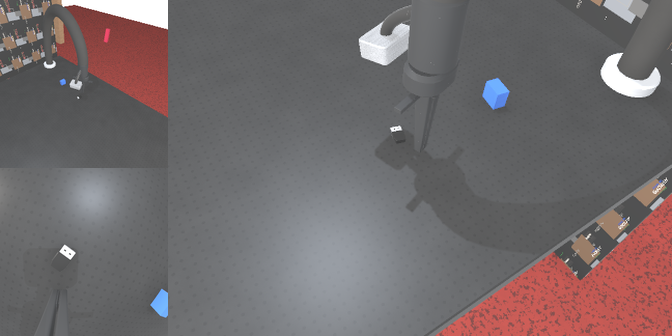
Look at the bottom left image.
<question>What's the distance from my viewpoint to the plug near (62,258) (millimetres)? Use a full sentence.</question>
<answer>The estimated depth of the plug near (62,258) from the camera is 113 mm.</answer>
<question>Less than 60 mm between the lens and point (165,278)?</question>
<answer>no</answer>
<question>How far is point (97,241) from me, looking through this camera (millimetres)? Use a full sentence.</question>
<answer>Point (97,241) has a depth from the camera of 121 mm.</answer>
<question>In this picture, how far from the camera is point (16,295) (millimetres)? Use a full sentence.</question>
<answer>The z-distance from the camera to point (16,295) is 124 mm.</answer>
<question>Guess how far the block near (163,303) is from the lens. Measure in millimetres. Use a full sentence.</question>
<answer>Measured from the camera, the block near (163,303) is 127 mm away.</answer>
